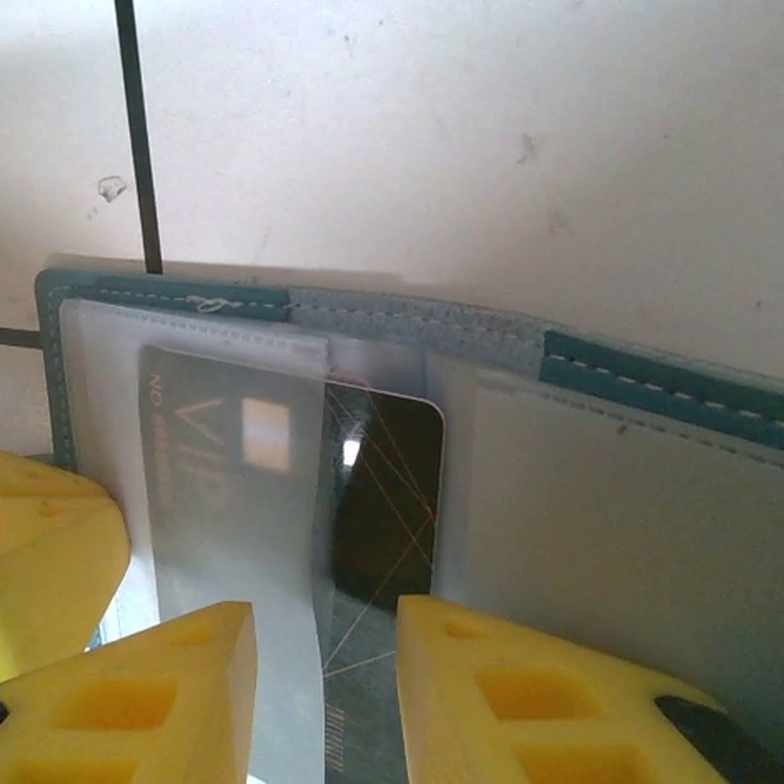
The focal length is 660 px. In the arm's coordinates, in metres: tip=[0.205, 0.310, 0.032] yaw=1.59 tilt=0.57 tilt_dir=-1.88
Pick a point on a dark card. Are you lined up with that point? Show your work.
Dark card: at (387, 501)
Where the gripper would land: (362, 593)
Gap right in the image ~ 0.003 m
Gap up in the image ~ 0.017 m
Image right, in the arm's axes = (cos(yaw), sin(yaw)) = (cos(1.59), sin(1.59)) = (-0.019, 1.000)
Image up, in the arm's axes = (-sin(yaw), cos(yaw)) = (-1.000, -0.019)
Move = gap right * image right + gap up * image up = 0.003 * (-0.019, 1.000) + 0.017 * (-1.000, -0.019) = (-0.017, 0.003) m
Goal = tip + move = (0.205, 0.310) + (-0.017, 0.003) = (0.188, 0.313) m
Length of the move = sqrt((-0.017)**2 + 0.003**2) = 0.017 m
Lined up (within 0.02 m)? 0.017 < 0.02, so yes
